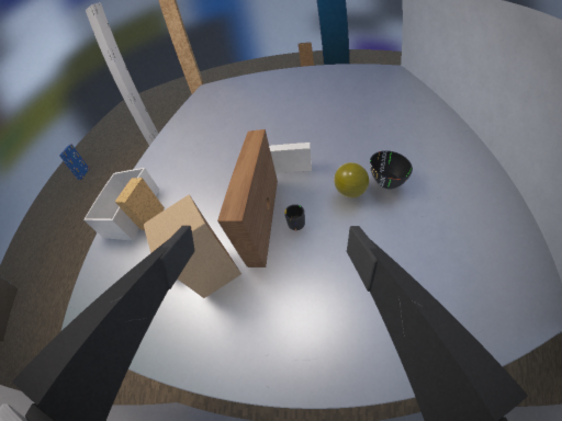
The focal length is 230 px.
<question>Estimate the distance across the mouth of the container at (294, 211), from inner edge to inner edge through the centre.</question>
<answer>approximately 2.9 centimetres</answer>
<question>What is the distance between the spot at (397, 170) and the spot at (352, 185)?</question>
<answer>approximately 14.2 centimetres</answer>
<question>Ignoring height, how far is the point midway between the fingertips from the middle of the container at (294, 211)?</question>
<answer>approximately 17.4 centimetres</answer>
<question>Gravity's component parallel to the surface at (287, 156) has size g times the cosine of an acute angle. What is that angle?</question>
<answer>approximately 0°</answer>
